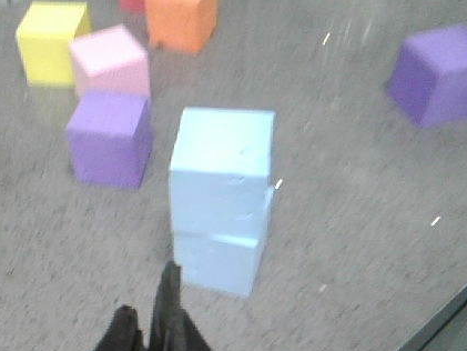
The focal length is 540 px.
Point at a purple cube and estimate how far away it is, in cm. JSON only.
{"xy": [446, 70], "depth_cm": 47.7}
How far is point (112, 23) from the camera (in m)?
0.68
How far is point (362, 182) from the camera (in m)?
0.48
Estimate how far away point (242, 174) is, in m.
0.33
